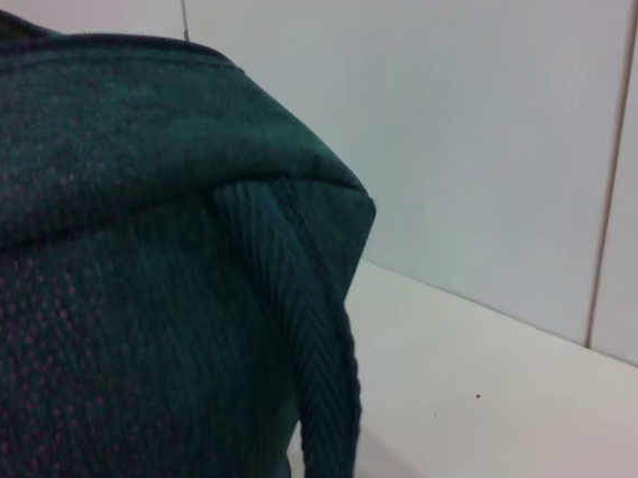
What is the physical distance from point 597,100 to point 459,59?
0.245 feet

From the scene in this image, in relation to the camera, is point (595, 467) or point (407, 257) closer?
point (595, 467)

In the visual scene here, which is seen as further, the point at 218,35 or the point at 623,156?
the point at 218,35

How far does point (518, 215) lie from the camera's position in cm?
36.3

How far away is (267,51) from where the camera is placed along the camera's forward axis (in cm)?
45.6

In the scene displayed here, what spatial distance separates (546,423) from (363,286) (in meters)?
0.153

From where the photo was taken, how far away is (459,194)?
384mm

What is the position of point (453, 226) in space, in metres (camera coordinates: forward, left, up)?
(0.396, -0.080, 0.008)

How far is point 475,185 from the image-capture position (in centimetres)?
37.4

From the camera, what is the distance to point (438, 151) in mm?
382

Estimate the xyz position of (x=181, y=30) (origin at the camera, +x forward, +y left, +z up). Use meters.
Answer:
(0.524, 0.106, 0.160)

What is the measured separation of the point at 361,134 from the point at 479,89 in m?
0.090

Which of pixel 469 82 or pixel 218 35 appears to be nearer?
pixel 469 82

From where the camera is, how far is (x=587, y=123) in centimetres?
31.8

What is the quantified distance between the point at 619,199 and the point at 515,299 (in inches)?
3.56

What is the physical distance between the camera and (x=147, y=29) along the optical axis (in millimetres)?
559

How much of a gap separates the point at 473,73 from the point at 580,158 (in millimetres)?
70

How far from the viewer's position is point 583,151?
325 mm

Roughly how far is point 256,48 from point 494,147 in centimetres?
19.1

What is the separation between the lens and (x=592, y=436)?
31.7 cm

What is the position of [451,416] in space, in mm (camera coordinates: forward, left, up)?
(331, -66, -88)
